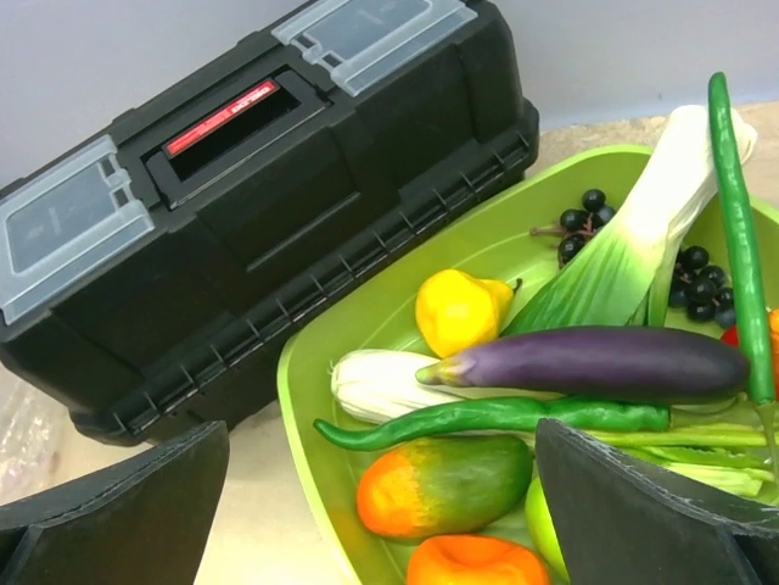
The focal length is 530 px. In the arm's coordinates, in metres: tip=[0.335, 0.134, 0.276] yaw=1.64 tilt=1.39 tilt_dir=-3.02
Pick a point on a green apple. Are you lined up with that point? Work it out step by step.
Green apple: pixel (536, 521)
Going straight down, the gripper lands at: (484, 567)
Gap right in the image ≈ 0.034 m
Gap up in the image ≈ 0.023 m
Image right, in the arm's axes = (cos(yaw), sin(yaw)) = (cos(1.64), sin(1.64)) = (-0.069, 0.998)
Image up, in the arm's axes = (-sin(yaw), cos(yaw)) = (-0.998, -0.069)
Move = gap right * image right + gap up * image up = 0.034 * (-0.069, 0.998) + 0.023 * (-0.998, -0.069) = (-0.025, 0.032) m
Target = tip + move = (0.335, 0.134) + (-0.025, 0.032) = (0.310, 0.166) m
Distance to move = sqrt((-0.025)^2 + 0.032^2) = 0.041 m
Lined up (within 0.02 m)? 0.041 >= 0.02, so no
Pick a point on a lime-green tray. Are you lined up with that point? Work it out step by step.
Lime-green tray: pixel (485, 244)
Going straight down, the gripper lands at: (484, 567)
Gap right in the image ≈ 0.032 m
Gap up in the image ≈ 0.245 m
Image right, in the arm's axes = (cos(yaw), sin(yaw)) = (cos(1.64), sin(1.64)) = (-0.069, 0.998)
Image up, in the arm's axes = (-sin(yaw), cos(yaw)) = (-0.998, -0.069)
Move = gap right * image right + gap up * image up = 0.032 * (-0.069, 0.998) + 0.245 * (-0.998, -0.069) = (-0.247, 0.015) m
Target = tip + move = (0.335, 0.134) + (-0.247, 0.015) = (0.088, 0.149) m
Distance to move = sqrt((-0.247)^2 + 0.015^2) = 0.247 m
Lined up (within 0.02 m)? 0.247 >= 0.02, so no
